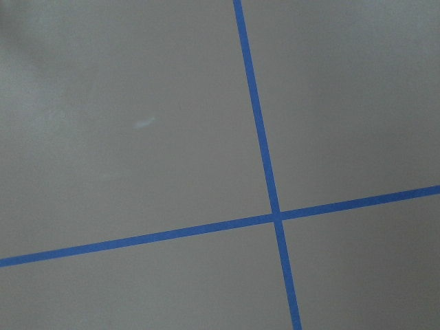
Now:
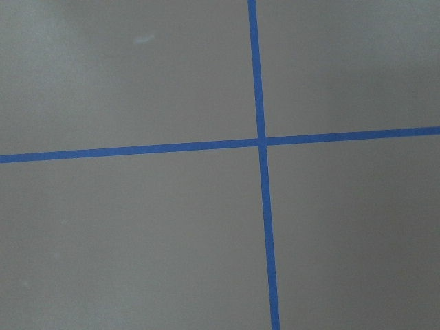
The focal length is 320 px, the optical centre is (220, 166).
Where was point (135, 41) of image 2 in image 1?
[136, 126]
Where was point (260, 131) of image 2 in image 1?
[274, 206]
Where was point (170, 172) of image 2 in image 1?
[186, 258]
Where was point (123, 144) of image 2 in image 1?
[134, 233]
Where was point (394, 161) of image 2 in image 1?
[416, 224]
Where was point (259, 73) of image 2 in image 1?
[266, 146]
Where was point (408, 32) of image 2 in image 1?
[413, 88]
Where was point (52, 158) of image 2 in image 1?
[63, 255]
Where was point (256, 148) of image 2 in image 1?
[272, 223]
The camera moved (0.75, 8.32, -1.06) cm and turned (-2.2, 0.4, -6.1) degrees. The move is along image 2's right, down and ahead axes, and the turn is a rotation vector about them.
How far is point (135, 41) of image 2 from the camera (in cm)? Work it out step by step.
In image 1: (136, 126)
Lens distortion: small
Without the rotation = (136, 126) rotated by (2.2, -0.4, 6.1) degrees = (139, 104)
Parallax in y = 104 − 41 = 63 px
Pixels from centre = 104 − 166 = -62 px
Depth = (focal length × move down − pixels from centre × move ahead) ÷ parallax = (320 × 8.32 − (-62) × (-1.06)) ÷ 63 = (2662.4 − 65.72) ÷ 63 = 2596.68 ÷ 63 = 41.2 cm
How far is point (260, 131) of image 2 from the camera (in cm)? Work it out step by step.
In image 1: (274, 206)
Lens distortion: small
Without the rotation = (274, 206) rotated by (2.2, -0.4, 6.1) degrees = (268, 199)
Parallax in y = 199 − 131 = 68 px
Pixels from centre = 199 − 166 = 33 px
Depth = (focal length × move down − pixels from centre × move ahead) ÷ parallax = (320 × 8.32 − 33 × (-1.06)) ÷ 68 = (2662.4 − (-34.98)) ÷ 68 = 2697.38 ÷ 68 = 39.7 cm
